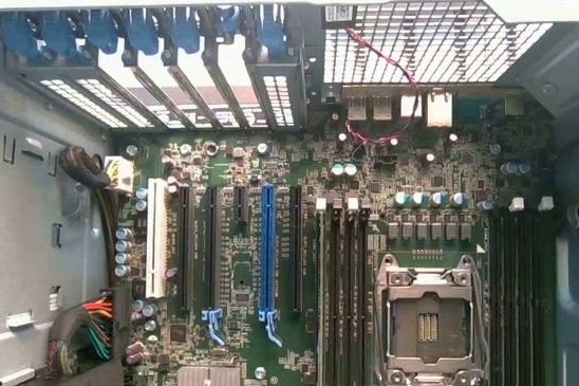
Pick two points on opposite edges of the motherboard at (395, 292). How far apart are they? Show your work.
Actual size ≈ 30.6 cm
Opposite edges: (135, 296), (551, 290)
Size in pixels = √((551 − 135)² + (296 − 290)²) = 416 px
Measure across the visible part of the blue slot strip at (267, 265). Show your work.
Actual size ≈ 11.0 cm
Opposite edges: (264, 185), (270, 339)
Size in pixels = √((270 − 264)² + (339 − 185)²) = 154 px
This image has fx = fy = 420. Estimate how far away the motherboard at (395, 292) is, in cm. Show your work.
Depth = focal length × actual size / size in pixels = 420 × 30.6 / 416 = 30.9 cm
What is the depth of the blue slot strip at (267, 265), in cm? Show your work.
Depth = focal length × actual size / size in pixels = 420 × 11.0 / 154 = 30.0 cm
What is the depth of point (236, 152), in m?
0.314
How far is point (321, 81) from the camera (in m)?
0.273
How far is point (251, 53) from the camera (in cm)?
20.4
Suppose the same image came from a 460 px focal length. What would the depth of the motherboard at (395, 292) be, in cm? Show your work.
Depth = focal length × actual size / size in pixels = 460 × 30.6 / 416 = 33.8 cm
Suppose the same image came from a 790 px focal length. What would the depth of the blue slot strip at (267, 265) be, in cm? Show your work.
Depth = focal length × actual size / size in pixels = 790 × 11.0 / 154 = 56.4 cm
